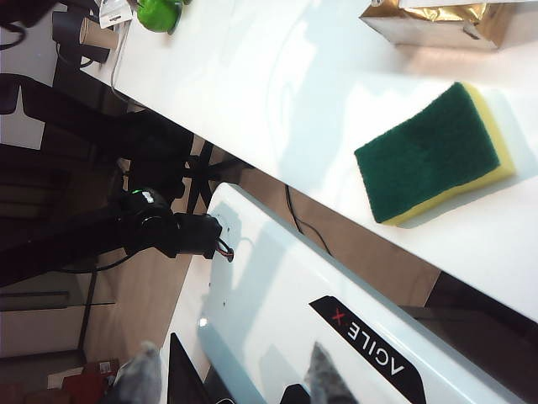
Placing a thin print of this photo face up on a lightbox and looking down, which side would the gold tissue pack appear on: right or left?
right
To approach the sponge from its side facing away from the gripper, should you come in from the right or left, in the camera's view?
right
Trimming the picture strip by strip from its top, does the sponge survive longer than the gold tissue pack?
yes
